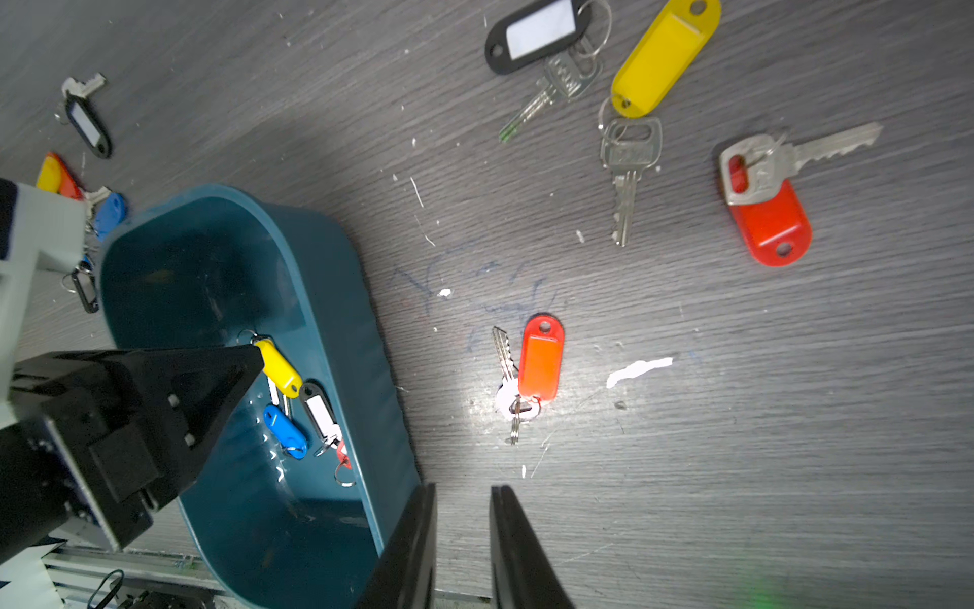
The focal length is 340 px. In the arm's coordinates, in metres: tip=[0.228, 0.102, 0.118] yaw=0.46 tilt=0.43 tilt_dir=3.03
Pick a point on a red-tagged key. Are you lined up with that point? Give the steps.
Red-tagged key: at (540, 359)
Going straight down, the gripper lands at: (543, 360)
Gap right in the image ~ -0.002 m
Gap up in the image ~ 0.000 m
Image right, in the arm's axes = (cos(yaw), sin(yaw)) = (cos(0.46), sin(0.46)) = (0.896, 0.444)
Image up, in the arm's axes = (-sin(yaw), cos(yaw)) = (-0.444, 0.896)
Move = gap right * image right + gap up * image up = -0.002 * (0.896, 0.444) + 0.000 * (-0.444, 0.896) = (-0.002, -0.001) m
New position = tip + move = (0.228, 0.102) + (-0.002, -0.001) = (0.226, 0.101) m
Length of the move = sqrt((-0.002)**2 + (-0.001)**2) = 0.002 m
Lined up (within 0.02 m)? 0.002 < 0.02, so yes
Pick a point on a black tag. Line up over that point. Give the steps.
Black tag: at (318, 412)
Going straight down, the gripper lands at: (543, 360)
Gap right in the image ~ -0.161 m
Gap up in the image ~ -0.059 m
Image right, in the arm's axes = (cos(yaw), sin(yaw)) = (cos(0.46), sin(0.46)) = (0.896, 0.444)
Image up, in the arm's axes = (-sin(yaw), cos(yaw)) = (-0.444, 0.896)
Move = gap right * image right + gap up * image up = -0.161 * (0.896, 0.444) + (-0.059) * (-0.444, 0.896) = (-0.118, -0.124) m
New position = tip + move = (0.228, 0.102) + (-0.118, -0.124) = (0.110, -0.022) m
Length of the move = sqrt((-0.118)**2 + (-0.124)**2) = 0.171 m
Lined up already (within 0.02 m)? 0.171 >= 0.02, so no
